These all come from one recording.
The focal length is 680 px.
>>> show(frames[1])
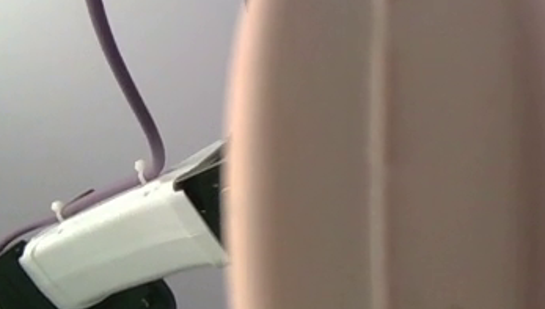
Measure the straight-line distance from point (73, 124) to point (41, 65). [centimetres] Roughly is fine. 7 cm
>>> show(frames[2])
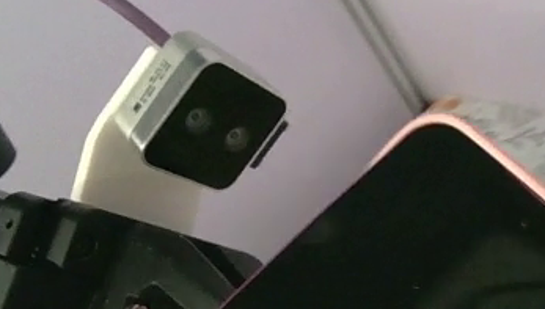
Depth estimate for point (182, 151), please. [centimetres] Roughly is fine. 23 cm
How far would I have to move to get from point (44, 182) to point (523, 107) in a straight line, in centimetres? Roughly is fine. 55 cm
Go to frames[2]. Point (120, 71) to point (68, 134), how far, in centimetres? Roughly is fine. 9 cm
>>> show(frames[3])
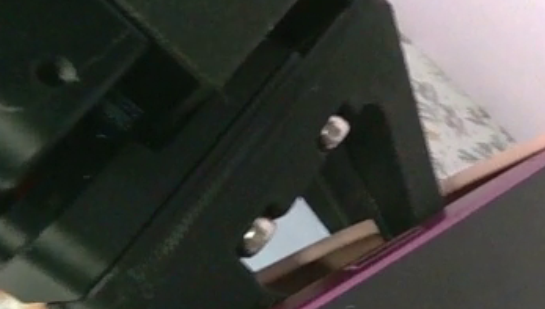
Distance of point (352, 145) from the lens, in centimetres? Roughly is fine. 12 cm
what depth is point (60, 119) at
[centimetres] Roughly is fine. 7 cm
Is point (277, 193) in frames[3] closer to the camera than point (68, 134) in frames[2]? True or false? True
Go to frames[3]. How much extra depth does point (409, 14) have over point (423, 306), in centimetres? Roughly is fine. 51 cm
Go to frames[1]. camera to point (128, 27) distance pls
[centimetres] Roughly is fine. 80 cm
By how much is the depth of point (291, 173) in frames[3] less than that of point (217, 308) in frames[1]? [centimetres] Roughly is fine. 78 cm
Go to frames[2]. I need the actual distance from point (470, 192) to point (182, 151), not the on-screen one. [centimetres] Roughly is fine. 10 cm
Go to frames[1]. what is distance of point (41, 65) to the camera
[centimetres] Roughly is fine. 82 cm
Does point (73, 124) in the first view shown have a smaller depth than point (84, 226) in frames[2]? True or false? False
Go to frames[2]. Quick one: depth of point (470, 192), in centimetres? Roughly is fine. 16 cm
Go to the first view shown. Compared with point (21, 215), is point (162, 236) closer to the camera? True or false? True
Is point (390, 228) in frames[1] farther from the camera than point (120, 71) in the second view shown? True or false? False
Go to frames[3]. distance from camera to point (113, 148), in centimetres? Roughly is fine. 9 cm
